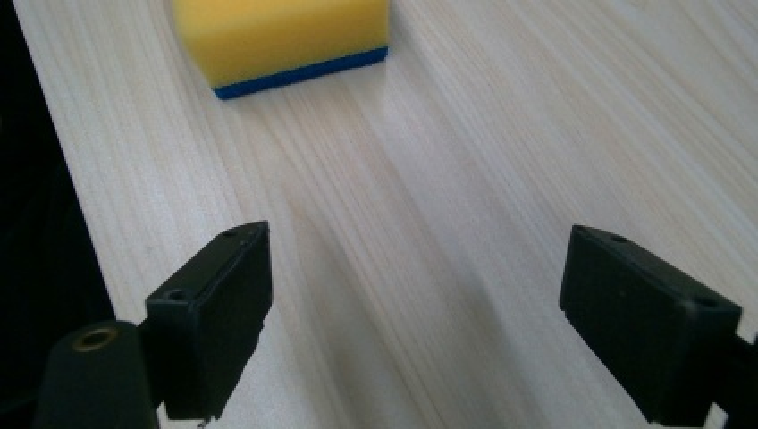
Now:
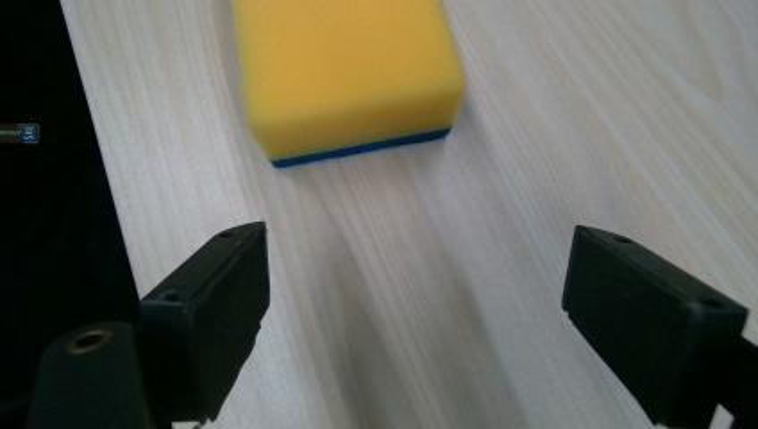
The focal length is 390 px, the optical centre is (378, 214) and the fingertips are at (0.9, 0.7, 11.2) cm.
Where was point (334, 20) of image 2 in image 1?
out of view
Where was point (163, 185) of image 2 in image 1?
[112, 131]
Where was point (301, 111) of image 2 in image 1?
[230, 22]
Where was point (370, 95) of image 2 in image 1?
[297, 4]
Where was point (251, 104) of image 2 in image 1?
[179, 9]
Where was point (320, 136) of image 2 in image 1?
[257, 56]
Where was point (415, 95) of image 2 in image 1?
[341, 3]
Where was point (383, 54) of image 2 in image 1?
out of view
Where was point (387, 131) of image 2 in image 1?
[322, 50]
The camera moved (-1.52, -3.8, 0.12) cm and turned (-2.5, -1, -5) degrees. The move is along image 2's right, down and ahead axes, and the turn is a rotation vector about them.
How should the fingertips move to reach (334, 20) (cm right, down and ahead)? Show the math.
Match in image 1: out of view, so can't triangulate
Depth ≈ 12.6 cm
Right of the camera = (x - centre x) * depth / focal length = (334 - 378) * 12.6 / 390 = -1.4 cm
Down from the camera = (y - centre y) * depth / focal length = (20 - 214) * 12.6 / 390 = -6.3 cm
Offset = (right, down, depth) - fingertips = (-1.4, -6.3, 12.6) - (0.9, 0.7, 11.2) = (-2.3, -7.0, 1.4) cm
Is that point where the fingertips would close? no
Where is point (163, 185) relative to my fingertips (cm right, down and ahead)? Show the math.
Match in image 1: (112, 131)
Lens distortion: small
Without the rotation = (112, 131) rotated by (2.5, 1, 5) degrees = (128, 91)
Shift in y = 91 - 185 = -94 px
Pixels from centre = 91 - 214 = -123 px
Depth = (focal length * move down - pixels from centre * move ahead) / shift = (390 * (-3.8) - (-123) * 0.12) / (-94) = (-1482 - (-14.76)) / (-94) = -1467.24 / (-94) = 15.6 cm
Right of the camera = (x - centre x) * depth / focal length = (163 - 378) * 15.6 / 390 = -8.6 cm
Down from the camera = (y - centre y) * depth / focal length = (185 - 214) * 15.6 / 390 = -1.2 cm
Offset = (right, down, depth) - fingertips = (-8.6, -1.2, 15.6) - (0.9, 0.7, 11.2) = (-9.5, -1.9, 4.4) cm
Is that point where the fingertips would close? no
